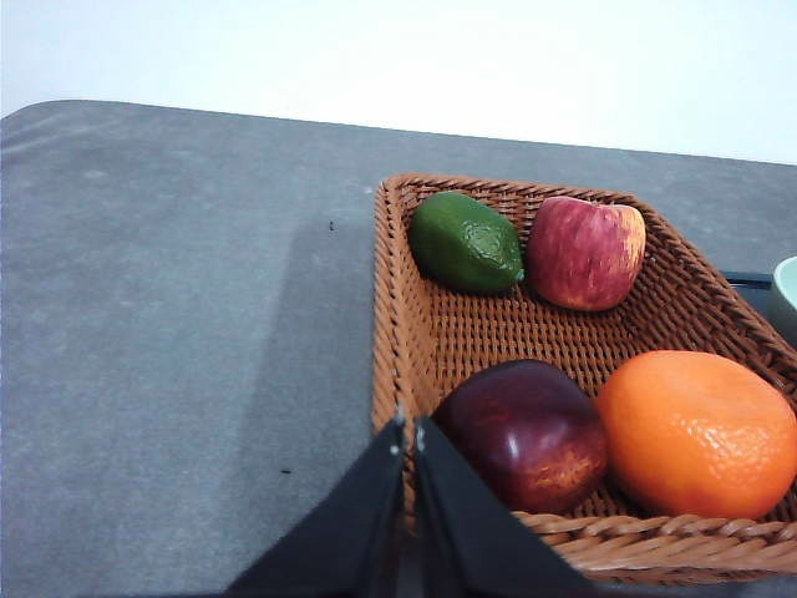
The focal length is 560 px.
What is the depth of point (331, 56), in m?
0.660
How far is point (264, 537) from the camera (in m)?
0.227
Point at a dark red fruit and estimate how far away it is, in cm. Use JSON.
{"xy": [523, 430], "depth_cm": 19.8}
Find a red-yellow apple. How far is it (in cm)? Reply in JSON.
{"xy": [587, 252], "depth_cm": 33.2}
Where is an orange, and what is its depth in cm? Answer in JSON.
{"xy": [697, 430], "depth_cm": 20.9}
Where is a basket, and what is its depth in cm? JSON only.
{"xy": [397, 312], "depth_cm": 25.4}
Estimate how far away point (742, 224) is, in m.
0.567
